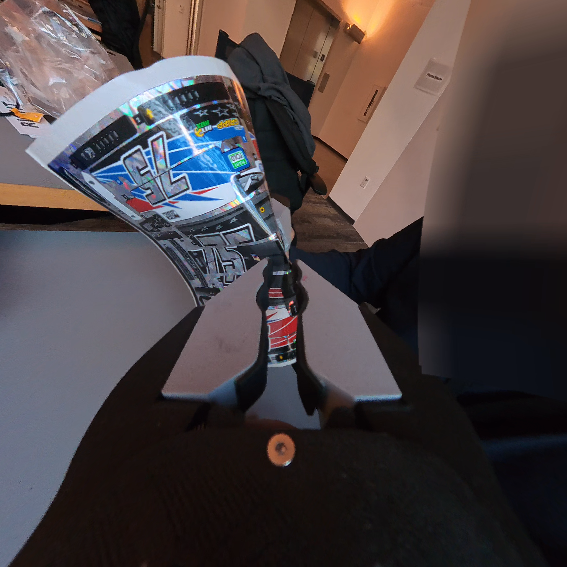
distance camera the spot at column 502, row 421
Tell me briefly.
The depth is 22.6 cm.

From where this photo was taken, how far away is the spot at column 233, row 369? Tell me briefly.
Roughly 7.1 cm from the viewpoint.

Please compute the straight-line distance between the spot at column 300, row 228 and the spot at column 502, row 421. Tell me briefly.
I'd say 218.2 cm.

What's the depth to the spot at column 534, row 491? Tell me briefly.
The spot at column 534, row 491 sits about 19.7 cm away.

Say the depth of the spot at column 341, row 289. Tell me briefly.
Estimated at 43.5 cm.

Distance of the spot at column 73, row 264 from the lens? Tell me briefly.
Looks like 32.6 cm.

Is the spot at column 210, row 40 or the spot at column 300, row 228 the nearer one? Tell me briefly.
The spot at column 300, row 228 is closer.

What is the distance between the spot at column 341, row 289 and the spot at column 233, row 369, measured point to point? Tell me briefly.
About 38.4 cm apart.

